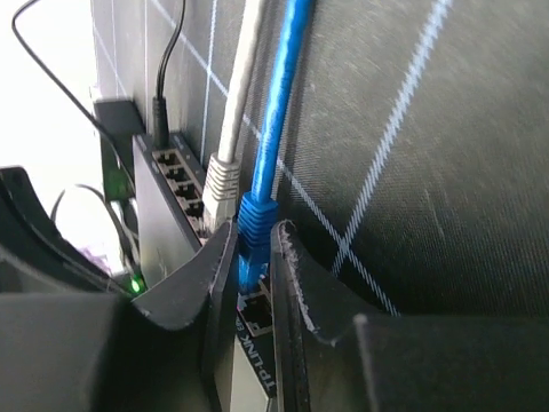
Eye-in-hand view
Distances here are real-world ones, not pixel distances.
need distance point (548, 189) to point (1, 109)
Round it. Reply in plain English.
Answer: It comes to 60 centimeters.
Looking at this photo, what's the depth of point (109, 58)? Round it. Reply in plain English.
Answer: It's 39 centimeters away.
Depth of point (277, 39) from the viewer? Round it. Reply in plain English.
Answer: Roughly 13 centimeters.
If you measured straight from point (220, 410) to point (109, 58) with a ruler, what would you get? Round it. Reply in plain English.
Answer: That's roughly 38 centimeters.
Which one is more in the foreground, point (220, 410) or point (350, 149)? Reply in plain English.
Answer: point (220, 410)
